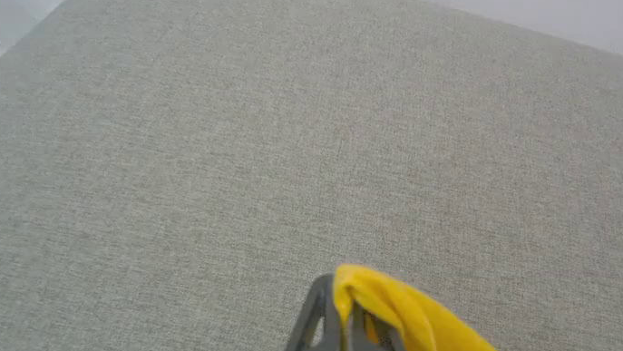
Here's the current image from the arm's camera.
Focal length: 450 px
Depth comparison of the spot at pixel (20, 143) and the spot at pixel (413, 268): the farther is the spot at pixel (20, 143).
In this image, the depth of the spot at pixel (186, 259) is roughly 20 cm.
Of the spot at pixel (508, 309) and the spot at pixel (582, 146), the one nearer the lens is the spot at pixel (508, 309).
The estimated depth of the spot at pixel (67, 336) from the camera is 18 cm.
